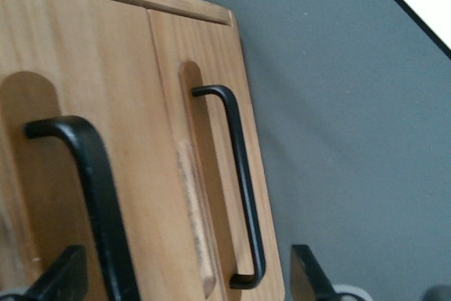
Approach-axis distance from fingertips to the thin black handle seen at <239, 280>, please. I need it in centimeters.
12.4 centimeters.
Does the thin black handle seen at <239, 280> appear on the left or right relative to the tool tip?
Right.
